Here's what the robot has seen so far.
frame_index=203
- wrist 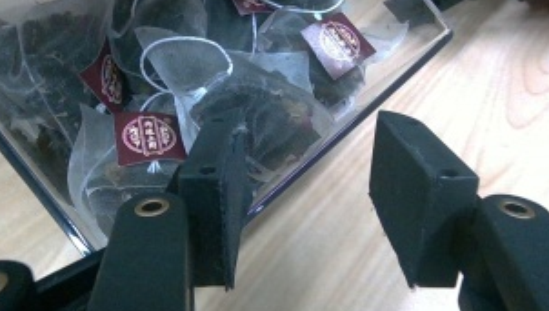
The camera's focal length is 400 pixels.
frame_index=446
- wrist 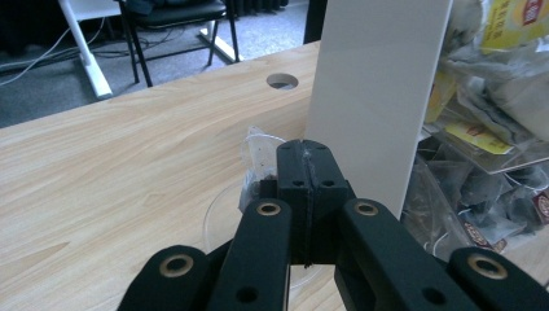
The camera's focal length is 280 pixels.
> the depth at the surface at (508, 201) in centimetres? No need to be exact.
20
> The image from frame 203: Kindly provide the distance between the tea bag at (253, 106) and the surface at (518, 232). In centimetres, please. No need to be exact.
8
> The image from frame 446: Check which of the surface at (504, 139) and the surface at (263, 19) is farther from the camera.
surface at (263, 19)
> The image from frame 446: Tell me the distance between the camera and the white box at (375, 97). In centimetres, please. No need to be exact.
17
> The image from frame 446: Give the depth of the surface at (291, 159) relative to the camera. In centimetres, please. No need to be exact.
10
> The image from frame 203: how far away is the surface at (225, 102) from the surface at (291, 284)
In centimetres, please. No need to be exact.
8
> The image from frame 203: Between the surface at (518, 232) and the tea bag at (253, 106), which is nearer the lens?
surface at (518, 232)
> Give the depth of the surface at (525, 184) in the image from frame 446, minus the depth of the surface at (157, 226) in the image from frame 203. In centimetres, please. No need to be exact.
13
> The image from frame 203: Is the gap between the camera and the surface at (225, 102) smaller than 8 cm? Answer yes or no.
no
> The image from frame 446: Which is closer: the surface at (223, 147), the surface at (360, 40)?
surface at (360, 40)
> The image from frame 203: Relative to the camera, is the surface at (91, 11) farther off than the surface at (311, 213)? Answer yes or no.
no
